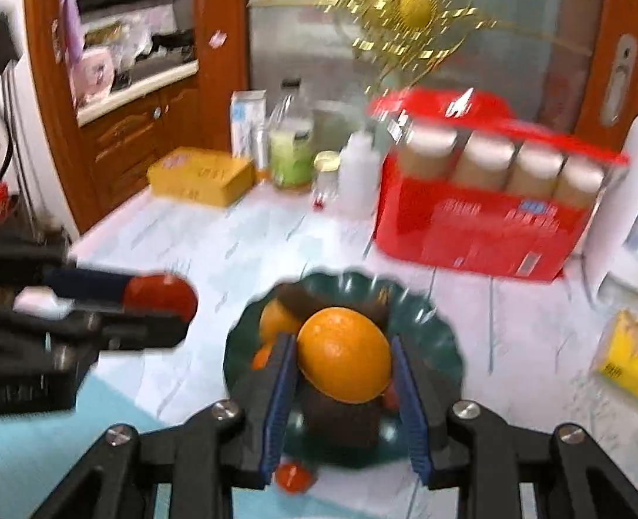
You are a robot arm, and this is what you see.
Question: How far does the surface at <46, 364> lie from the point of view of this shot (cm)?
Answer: 6.8 cm

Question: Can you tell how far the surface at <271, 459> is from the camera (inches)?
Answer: 2.8 in

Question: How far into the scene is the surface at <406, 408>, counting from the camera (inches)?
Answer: 3.6 in

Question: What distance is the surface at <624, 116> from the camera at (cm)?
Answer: 38.2 cm

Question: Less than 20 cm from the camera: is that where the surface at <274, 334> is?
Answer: no

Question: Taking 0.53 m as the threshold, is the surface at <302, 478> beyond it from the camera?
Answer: no

